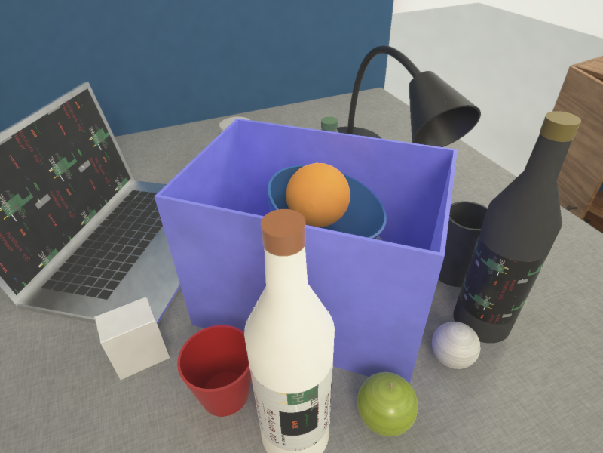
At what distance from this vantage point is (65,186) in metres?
0.691

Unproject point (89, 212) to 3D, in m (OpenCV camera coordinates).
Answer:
(-0.375, -0.025, 0.740)

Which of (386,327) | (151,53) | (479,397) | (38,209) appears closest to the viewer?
(386,327)

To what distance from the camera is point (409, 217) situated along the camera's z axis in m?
0.594

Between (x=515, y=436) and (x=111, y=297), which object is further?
(x=111, y=297)

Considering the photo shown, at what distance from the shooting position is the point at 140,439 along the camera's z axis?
46.8cm

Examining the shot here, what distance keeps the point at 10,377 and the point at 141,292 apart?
0.184 meters

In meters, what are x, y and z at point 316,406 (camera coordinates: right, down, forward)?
(0.014, 0.161, 0.375)

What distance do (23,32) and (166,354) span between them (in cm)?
74.1

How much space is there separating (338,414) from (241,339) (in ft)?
0.465

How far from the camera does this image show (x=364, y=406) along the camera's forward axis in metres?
0.446

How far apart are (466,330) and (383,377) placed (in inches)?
4.93

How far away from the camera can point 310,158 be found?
588 mm

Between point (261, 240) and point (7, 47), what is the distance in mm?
786

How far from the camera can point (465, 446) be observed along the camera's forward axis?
45.5cm

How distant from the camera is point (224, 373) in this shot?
1.719 feet

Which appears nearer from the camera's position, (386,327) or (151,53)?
(386,327)

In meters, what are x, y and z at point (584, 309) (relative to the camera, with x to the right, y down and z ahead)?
(0.403, 0.118, 0.596)

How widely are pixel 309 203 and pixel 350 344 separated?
0.568 ft

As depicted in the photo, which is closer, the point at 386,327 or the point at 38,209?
the point at 386,327

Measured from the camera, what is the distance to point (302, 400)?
35.7cm

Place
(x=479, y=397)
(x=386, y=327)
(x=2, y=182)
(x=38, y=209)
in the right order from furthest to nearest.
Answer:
(x=38, y=209), (x=2, y=182), (x=479, y=397), (x=386, y=327)

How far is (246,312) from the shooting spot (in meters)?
0.523
